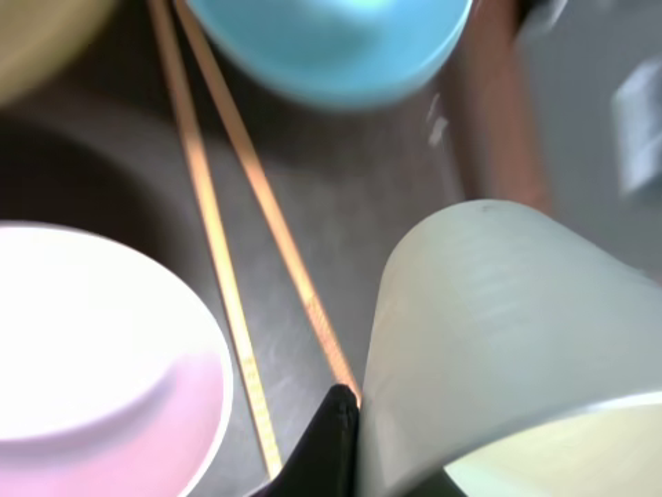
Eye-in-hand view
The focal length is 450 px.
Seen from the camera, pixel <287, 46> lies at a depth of 19 cm.
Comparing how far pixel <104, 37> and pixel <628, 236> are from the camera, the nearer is pixel <104, 37>.
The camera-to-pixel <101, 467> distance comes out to 18 cm.
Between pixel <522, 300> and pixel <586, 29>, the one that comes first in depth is pixel <522, 300>.
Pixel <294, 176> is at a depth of 20 cm.
